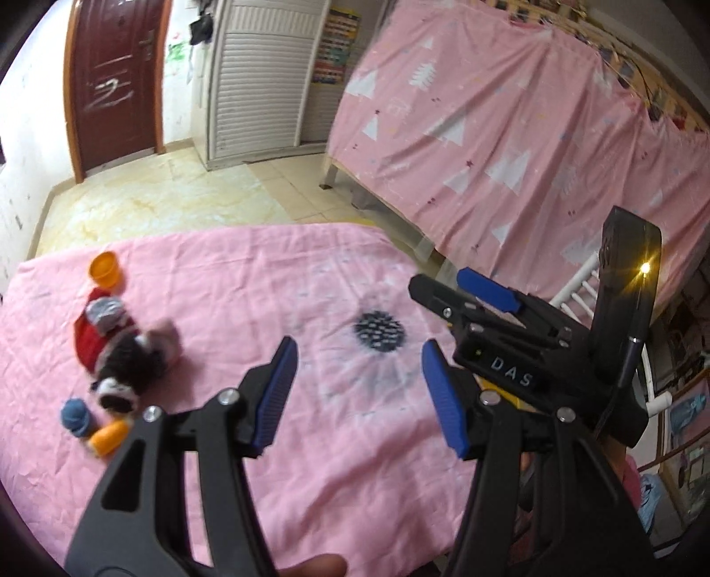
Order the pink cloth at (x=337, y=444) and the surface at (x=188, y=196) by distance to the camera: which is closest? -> The pink cloth at (x=337, y=444).
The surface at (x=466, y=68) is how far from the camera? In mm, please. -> Approx. 935 millimeters.
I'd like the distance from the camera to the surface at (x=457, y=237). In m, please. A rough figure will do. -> Approx. 1.21 meters.
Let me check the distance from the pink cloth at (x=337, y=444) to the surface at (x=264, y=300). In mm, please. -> Approx. 147 millimeters.
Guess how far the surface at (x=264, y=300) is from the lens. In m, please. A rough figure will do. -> Approx. 0.25 meters.
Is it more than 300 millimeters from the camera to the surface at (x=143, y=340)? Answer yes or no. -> No.
